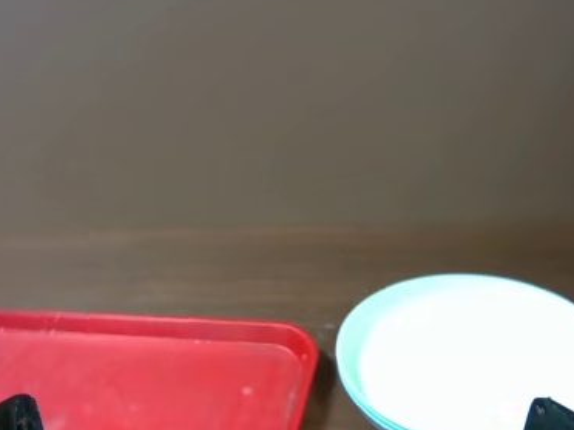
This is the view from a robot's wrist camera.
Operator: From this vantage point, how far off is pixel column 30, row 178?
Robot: about 69.6 cm
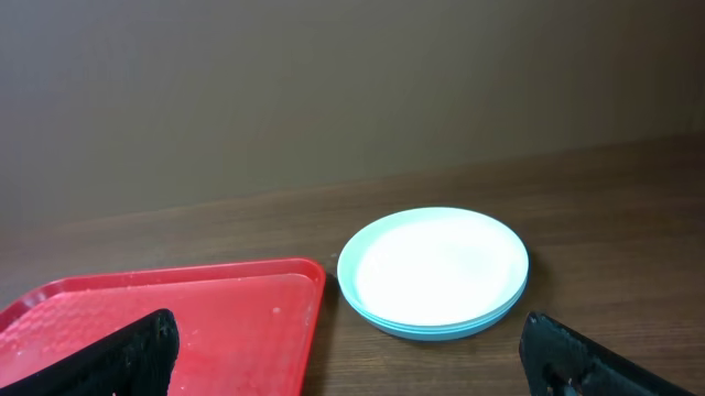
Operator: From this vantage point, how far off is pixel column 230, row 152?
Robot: about 61.4 cm
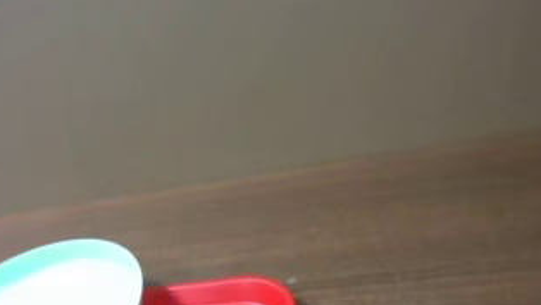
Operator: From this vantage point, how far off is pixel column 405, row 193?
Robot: about 52.1 cm
